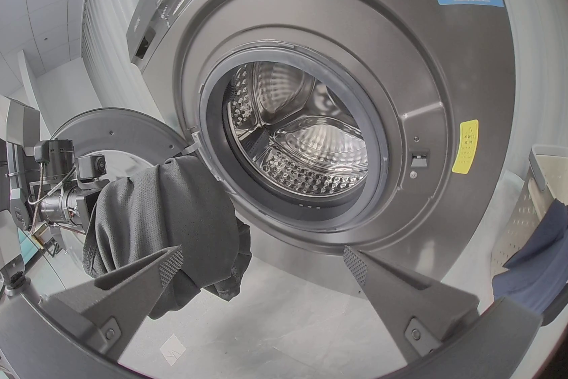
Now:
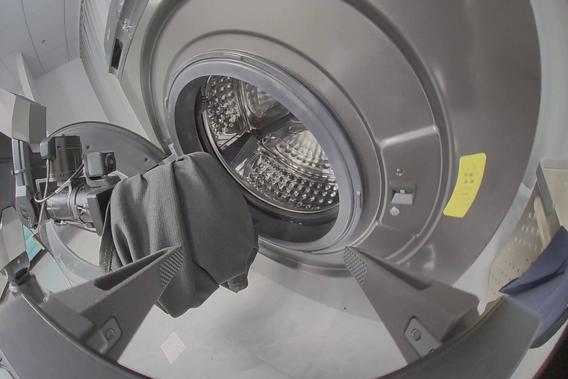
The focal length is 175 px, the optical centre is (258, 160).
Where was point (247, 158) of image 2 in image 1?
[259, 153]
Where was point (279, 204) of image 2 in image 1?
[295, 191]
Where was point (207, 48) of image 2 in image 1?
[257, 38]
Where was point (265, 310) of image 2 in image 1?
[278, 301]
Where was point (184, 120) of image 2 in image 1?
[213, 108]
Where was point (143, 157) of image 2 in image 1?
[168, 144]
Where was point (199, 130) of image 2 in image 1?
[223, 120]
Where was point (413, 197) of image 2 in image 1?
[428, 160]
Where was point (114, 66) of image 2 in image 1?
[139, 56]
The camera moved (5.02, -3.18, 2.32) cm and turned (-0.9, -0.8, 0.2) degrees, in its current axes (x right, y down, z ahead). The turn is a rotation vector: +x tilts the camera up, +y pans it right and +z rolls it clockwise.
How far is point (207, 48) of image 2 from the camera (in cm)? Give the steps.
Same point in image 1: (257, 38)
Lens distortion: too large to triangulate
Depth ≈ 14.8 cm
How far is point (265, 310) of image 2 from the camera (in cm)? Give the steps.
Same point in image 1: (278, 301)
Lens distortion: too large to triangulate
Depth ≈ 43.7 cm
